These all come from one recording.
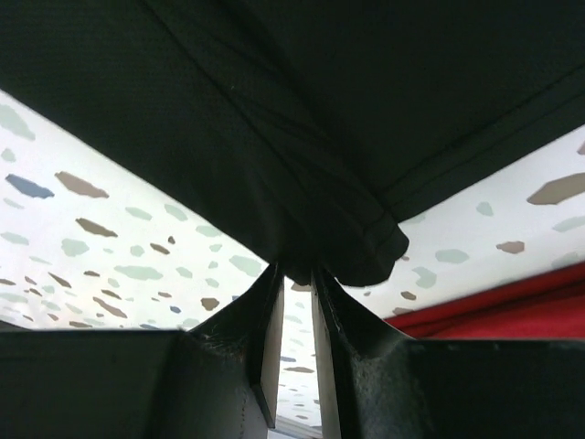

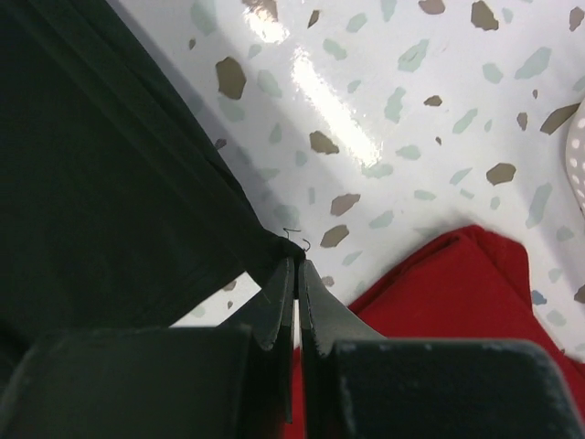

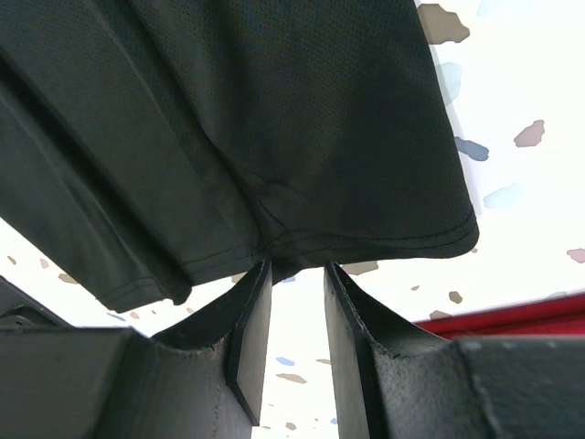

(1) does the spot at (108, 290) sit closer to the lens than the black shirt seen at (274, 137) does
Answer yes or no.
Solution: No.
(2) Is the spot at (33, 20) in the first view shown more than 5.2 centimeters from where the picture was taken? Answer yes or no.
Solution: Yes.
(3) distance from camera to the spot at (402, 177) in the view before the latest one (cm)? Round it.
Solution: Roughly 22 centimeters.
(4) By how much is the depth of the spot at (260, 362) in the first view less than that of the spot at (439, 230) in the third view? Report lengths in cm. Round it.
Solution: 9 centimeters.
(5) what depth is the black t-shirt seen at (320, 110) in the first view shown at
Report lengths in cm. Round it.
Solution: Roughly 11 centimeters.
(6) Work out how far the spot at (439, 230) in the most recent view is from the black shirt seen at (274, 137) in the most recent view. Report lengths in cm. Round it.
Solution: Roughly 8 centimeters.
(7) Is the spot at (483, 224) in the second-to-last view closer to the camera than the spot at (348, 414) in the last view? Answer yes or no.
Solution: No.
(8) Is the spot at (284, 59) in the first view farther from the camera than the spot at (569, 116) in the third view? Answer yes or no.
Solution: No.
